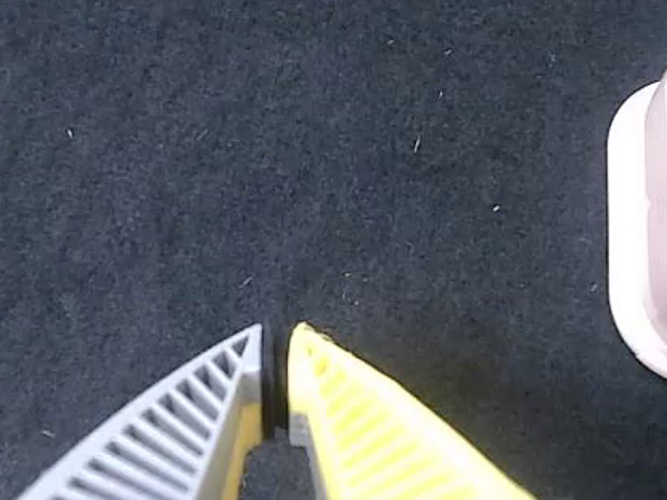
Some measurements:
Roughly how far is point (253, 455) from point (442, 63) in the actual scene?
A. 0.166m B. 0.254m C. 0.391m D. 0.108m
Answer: D. 0.108m
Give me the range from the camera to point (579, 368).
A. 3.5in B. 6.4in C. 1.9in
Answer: B. 6.4in
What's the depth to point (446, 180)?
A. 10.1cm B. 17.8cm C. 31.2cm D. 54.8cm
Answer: B. 17.8cm
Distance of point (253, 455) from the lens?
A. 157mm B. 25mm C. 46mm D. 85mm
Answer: A. 157mm
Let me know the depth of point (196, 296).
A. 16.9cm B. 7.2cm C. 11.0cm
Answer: A. 16.9cm
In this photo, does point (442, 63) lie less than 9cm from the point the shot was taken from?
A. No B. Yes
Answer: A. No
